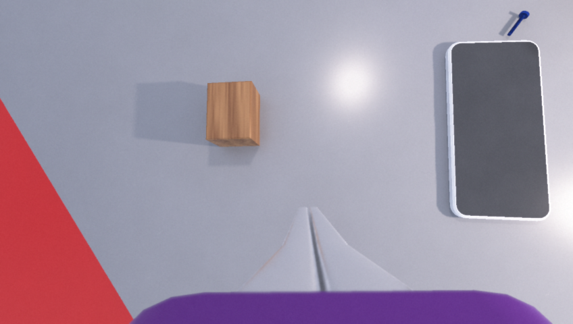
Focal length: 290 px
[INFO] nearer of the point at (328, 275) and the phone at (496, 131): the point at (328, 275)
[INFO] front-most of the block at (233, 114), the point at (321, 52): the block at (233, 114)
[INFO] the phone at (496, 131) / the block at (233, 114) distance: 8 in
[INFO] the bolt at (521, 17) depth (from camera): 10 in
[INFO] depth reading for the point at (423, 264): 9 in
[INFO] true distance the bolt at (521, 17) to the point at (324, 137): 8 in
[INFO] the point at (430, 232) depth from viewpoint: 9 in
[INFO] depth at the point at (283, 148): 10 in
